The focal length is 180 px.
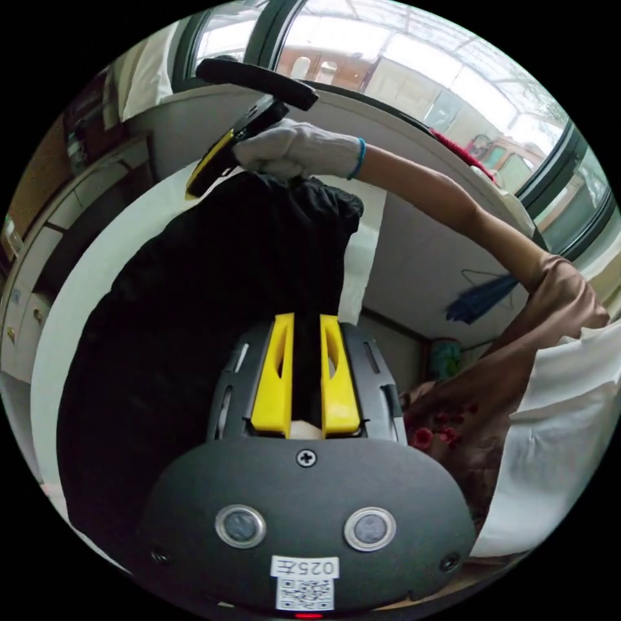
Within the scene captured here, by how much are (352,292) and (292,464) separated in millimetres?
204

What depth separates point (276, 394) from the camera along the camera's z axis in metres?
0.07

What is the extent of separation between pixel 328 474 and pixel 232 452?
30 millimetres

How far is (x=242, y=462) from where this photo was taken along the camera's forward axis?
0.138 feet

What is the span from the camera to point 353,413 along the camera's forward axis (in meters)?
0.06

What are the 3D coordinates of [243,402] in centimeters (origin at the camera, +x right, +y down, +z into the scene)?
(-2.9, 3.5, 6.7)

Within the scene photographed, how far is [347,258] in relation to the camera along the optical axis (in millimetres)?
244

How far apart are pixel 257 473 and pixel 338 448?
26 millimetres

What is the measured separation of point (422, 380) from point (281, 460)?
58.49 inches

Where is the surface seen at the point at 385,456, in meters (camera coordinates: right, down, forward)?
(0.022, 0.043, 0.044)

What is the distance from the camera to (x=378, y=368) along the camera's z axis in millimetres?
82

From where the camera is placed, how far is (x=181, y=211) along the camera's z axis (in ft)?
0.65

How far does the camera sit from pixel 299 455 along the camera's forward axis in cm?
4.6

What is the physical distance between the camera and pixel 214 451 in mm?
43

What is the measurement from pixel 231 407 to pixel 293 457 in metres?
0.03

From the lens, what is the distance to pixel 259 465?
42mm

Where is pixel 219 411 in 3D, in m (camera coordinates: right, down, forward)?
(-0.039, 0.039, 0.063)
